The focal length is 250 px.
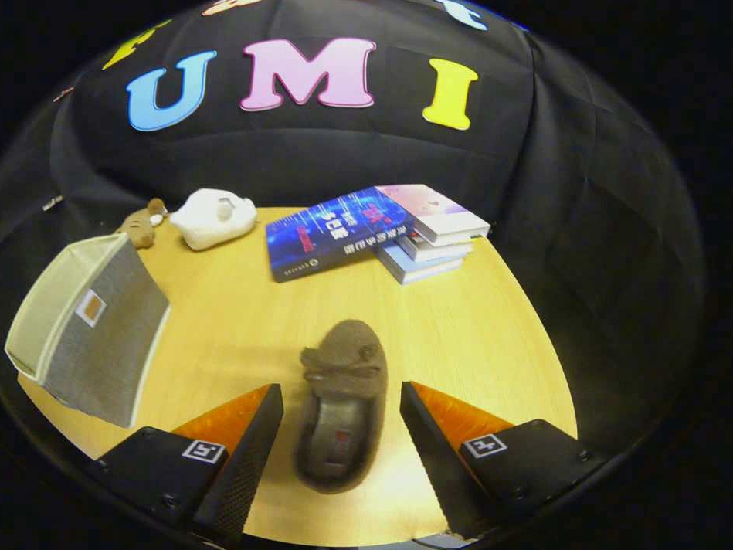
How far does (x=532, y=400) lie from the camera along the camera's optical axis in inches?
10.49

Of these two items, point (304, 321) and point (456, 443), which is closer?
point (456, 443)

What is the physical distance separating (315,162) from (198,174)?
0.369 metres

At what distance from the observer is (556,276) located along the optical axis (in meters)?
0.695

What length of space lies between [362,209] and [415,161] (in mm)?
360

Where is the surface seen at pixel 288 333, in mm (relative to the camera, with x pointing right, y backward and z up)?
(-111, -341, -96)

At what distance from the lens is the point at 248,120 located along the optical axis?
0.515m

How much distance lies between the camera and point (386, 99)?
0.533m

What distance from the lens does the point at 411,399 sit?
0.122 metres

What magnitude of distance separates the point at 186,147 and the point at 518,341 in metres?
0.982

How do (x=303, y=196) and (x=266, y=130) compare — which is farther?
(x=303, y=196)

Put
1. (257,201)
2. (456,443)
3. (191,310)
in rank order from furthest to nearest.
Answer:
(257,201) > (191,310) > (456,443)

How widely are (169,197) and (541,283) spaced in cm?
133.7

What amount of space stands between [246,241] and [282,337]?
1.002ft

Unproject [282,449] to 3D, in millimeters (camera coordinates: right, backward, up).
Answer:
(-88, -206, -225)

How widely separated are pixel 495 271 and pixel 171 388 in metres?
0.638

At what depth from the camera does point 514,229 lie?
2.690ft

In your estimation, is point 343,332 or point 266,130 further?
point 266,130

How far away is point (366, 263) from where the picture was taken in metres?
0.487

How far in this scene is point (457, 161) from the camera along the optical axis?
70.0 centimetres

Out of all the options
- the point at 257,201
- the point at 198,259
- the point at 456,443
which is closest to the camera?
the point at 456,443

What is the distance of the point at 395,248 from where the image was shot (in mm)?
473

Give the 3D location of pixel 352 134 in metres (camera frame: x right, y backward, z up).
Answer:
(-0.028, -0.605, 0.449)
